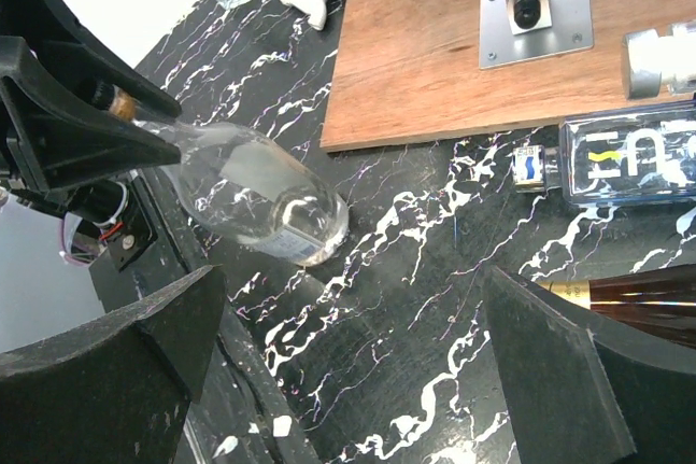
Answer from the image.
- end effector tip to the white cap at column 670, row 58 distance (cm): 18.3
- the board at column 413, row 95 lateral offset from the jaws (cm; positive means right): +6.1
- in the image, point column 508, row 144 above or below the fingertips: above
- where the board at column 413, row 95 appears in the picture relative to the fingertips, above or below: above
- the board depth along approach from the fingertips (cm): 31.4
